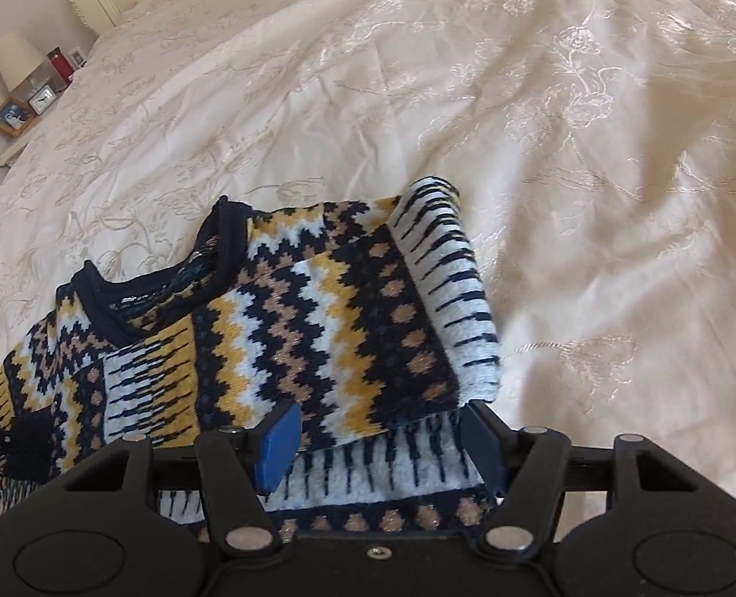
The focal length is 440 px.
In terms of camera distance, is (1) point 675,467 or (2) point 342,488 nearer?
(1) point 675,467

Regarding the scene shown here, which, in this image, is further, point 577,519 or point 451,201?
point 451,201

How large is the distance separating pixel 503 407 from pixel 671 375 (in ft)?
0.290

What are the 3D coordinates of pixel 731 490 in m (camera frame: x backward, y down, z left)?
(-0.134, 0.086, -0.163)

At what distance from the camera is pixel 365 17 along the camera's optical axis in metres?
0.474

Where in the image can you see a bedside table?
(15, 147)

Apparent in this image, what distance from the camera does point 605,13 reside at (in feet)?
1.175

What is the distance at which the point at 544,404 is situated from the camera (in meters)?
0.196

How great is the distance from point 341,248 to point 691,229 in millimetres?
215

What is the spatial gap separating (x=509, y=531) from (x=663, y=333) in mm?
186

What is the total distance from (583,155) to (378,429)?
214mm

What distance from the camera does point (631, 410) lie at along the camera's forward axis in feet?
0.582

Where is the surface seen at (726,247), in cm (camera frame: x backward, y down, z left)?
(-18.5, -3.0, -20.0)

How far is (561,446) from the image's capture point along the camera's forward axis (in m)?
0.083

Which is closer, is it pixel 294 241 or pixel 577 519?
pixel 577 519

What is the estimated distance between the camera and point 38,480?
25.6 centimetres

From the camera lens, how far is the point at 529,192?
25.8cm

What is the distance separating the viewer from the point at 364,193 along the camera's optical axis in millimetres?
310
